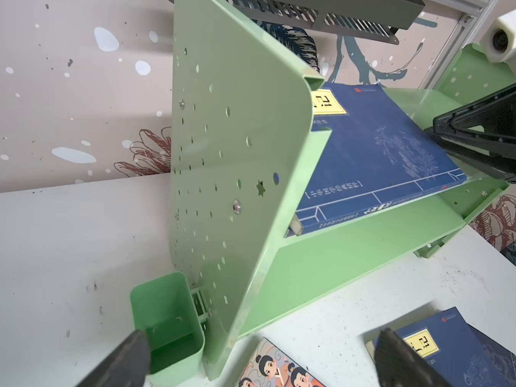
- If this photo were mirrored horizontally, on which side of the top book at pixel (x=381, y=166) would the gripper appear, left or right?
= right
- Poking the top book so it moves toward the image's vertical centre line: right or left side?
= right
